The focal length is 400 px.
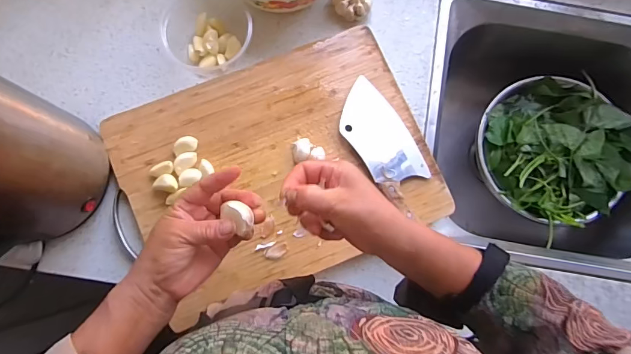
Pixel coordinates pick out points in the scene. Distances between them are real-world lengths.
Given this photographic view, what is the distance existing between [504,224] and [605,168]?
0.617ft

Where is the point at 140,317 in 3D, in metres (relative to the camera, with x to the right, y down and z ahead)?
(-0.153, 0.123, 0.350)

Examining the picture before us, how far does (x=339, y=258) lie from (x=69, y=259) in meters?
0.348

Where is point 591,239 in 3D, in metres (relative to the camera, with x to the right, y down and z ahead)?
(0.494, 0.113, 0.718)

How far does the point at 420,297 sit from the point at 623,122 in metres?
0.565

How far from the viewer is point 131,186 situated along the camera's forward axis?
51.6 centimetres

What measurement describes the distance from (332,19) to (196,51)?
0.201 meters

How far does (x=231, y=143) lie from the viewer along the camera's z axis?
533 mm

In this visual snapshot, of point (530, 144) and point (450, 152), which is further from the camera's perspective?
point (450, 152)

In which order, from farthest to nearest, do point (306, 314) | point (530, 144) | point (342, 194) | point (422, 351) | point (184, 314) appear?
point (530, 144)
point (184, 314)
point (342, 194)
point (306, 314)
point (422, 351)

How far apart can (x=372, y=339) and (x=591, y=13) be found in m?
0.635

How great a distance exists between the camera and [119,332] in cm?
34.1

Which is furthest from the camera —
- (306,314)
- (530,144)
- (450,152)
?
(450,152)

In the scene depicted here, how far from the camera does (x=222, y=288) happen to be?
504mm

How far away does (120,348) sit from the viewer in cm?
34.0

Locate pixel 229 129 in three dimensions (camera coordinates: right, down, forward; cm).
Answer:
(-11.5, -6.4, 53.6)

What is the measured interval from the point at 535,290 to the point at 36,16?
2.316 ft

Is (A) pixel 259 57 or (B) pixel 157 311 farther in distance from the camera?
(A) pixel 259 57

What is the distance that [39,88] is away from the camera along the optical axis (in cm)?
55.0

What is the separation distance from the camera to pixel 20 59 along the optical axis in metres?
0.553

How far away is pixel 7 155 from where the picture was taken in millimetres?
351

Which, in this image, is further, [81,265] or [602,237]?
[602,237]

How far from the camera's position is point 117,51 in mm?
568
